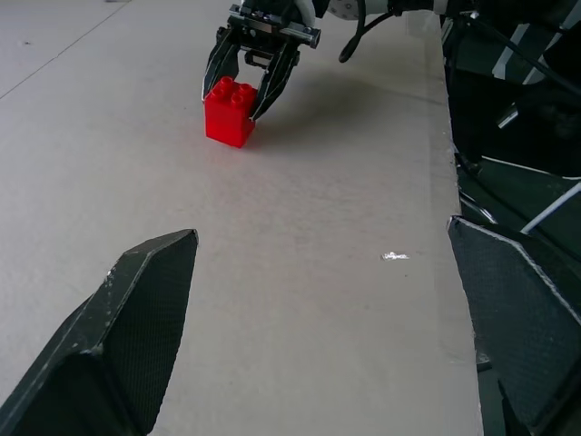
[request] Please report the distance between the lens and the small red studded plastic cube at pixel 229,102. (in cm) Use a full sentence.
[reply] From where the picture was taken, the small red studded plastic cube at pixel 229,102 is about 26.3 cm away.
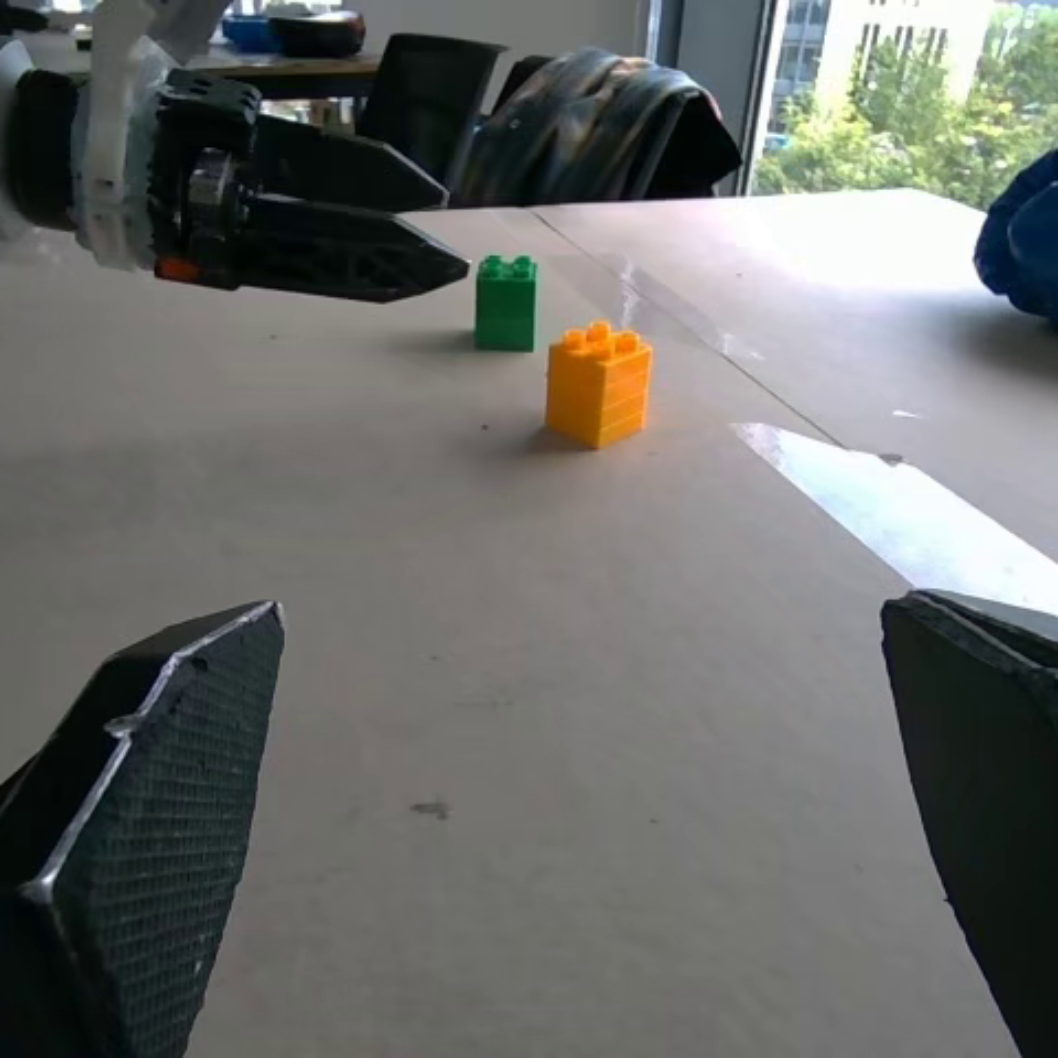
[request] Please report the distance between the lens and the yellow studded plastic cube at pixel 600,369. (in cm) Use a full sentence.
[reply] From where the picture was taken, the yellow studded plastic cube at pixel 600,369 is about 34.5 cm away.
